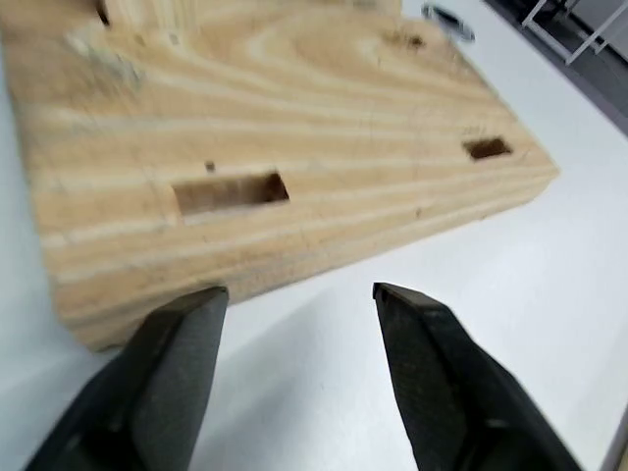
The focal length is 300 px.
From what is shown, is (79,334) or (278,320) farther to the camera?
(278,320)

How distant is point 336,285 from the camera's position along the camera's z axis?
0.130 meters

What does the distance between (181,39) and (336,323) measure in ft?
0.461

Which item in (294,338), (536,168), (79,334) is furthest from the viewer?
(536,168)

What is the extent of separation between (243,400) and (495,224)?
0.540ft

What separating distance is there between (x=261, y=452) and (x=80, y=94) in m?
0.136

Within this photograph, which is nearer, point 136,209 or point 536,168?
point 136,209

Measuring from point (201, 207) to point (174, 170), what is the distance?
1.7cm

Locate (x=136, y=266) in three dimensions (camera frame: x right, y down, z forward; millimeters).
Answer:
(-49, 2, 84)

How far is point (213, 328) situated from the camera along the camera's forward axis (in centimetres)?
8.0

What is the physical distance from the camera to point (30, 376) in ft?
0.296

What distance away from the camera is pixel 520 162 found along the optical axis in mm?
167

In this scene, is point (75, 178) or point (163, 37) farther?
point (163, 37)

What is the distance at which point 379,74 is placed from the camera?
0.565 ft

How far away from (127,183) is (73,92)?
0.138ft

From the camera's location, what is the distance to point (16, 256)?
0.099 metres

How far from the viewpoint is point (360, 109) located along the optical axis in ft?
0.494

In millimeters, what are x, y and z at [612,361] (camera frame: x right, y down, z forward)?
(157, 53, 152)

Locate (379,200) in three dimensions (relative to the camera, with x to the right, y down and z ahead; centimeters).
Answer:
(2.9, -2.4, 12.4)

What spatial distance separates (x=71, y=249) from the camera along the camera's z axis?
81 millimetres

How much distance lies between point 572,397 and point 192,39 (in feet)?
0.781

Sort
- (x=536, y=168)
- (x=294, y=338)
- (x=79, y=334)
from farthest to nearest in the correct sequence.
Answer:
(x=536, y=168) → (x=294, y=338) → (x=79, y=334)

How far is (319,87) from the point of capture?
0.487 feet
